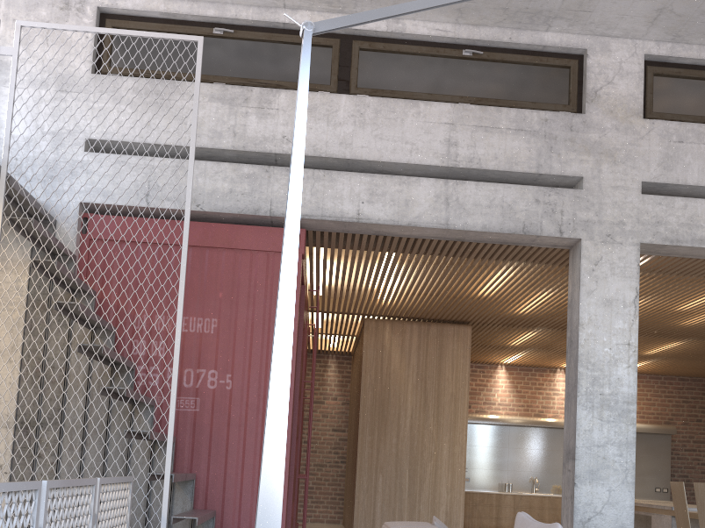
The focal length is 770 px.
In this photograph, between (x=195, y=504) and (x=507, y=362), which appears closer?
(x=195, y=504)

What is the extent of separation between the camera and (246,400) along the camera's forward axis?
21.2 feet

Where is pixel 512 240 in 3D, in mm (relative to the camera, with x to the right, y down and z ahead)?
(1435, -202, 7028)

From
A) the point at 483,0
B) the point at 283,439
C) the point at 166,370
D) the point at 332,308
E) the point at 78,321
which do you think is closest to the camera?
the point at 283,439

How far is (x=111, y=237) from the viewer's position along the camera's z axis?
6.76 metres

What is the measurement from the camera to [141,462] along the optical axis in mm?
6184

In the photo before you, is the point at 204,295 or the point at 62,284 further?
the point at 204,295

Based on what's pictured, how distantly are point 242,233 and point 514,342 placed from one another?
645 centimetres

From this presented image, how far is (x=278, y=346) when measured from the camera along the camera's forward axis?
8.67 feet

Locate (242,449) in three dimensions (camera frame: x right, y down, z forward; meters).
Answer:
(-0.93, 1.56, 6.36)

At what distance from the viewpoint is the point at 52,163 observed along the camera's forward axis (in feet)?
22.3

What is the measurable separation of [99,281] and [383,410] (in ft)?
15.6

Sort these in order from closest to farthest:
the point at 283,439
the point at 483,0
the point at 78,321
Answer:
the point at 283,439, the point at 78,321, the point at 483,0

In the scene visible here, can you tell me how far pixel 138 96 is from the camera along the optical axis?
22.9 ft

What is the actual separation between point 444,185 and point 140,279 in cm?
274

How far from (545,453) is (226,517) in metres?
8.88

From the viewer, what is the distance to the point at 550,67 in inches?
290

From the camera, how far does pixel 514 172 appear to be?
23.0 ft

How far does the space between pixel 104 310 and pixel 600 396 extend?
14.1 feet

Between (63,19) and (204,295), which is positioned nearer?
(204,295)

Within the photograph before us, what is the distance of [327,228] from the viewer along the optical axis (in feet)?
23.0

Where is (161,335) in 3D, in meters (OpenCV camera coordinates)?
(-1.62, 0.61, 6.58)

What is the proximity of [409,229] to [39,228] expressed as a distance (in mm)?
2988
